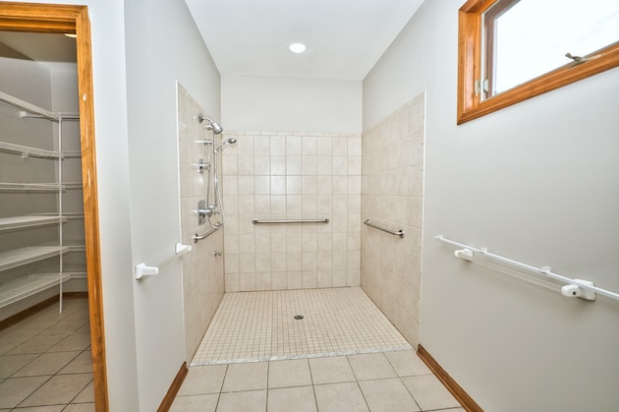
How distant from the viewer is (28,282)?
87.3 inches

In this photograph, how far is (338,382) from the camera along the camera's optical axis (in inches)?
64.2

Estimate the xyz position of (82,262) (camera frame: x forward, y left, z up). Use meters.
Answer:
(2.71, 2.49, -0.61)

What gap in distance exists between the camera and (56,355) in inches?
71.2

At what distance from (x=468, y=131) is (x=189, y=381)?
2.30 m

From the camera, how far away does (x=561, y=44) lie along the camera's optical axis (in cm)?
102

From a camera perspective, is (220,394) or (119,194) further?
(220,394)

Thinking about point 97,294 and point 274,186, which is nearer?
point 97,294

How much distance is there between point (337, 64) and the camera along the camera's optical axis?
2714 mm

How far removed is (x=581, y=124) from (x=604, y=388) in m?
0.88

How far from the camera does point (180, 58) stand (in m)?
1.69

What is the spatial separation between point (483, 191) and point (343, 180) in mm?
1905

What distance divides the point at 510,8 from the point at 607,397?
169 cm

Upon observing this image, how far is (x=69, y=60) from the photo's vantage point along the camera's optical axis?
2585 mm

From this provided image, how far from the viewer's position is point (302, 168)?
306 cm

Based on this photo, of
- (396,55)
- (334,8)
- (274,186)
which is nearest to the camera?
(334,8)

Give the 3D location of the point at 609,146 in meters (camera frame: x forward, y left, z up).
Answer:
(0.80, -0.95, 0.19)

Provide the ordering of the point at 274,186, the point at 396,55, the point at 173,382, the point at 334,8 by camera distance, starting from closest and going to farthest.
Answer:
the point at 173,382 → the point at 334,8 → the point at 396,55 → the point at 274,186

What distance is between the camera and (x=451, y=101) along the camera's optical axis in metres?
1.55

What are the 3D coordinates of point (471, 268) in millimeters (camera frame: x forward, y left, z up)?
(1397, -896, -350)

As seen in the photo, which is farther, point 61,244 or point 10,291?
point 61,244

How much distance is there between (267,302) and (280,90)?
2.47 m

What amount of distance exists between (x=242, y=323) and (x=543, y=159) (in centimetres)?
242
